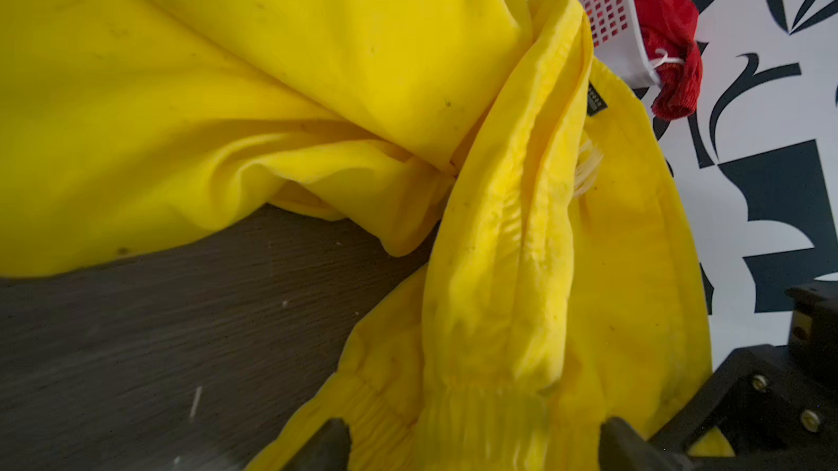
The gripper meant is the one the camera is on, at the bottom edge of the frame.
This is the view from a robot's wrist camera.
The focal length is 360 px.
Query: Does the yellow cloth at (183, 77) appear on the left or right relative to the tool tip?
Result: The yellow cloth lies to the gripper's left.
Query: Estimate how much forward motion is left before the fingertips draw even with the yellow cloth.
Result: In the gripper's forward direction, the gap from the tips to the yellow cloth measures 0.057 m.
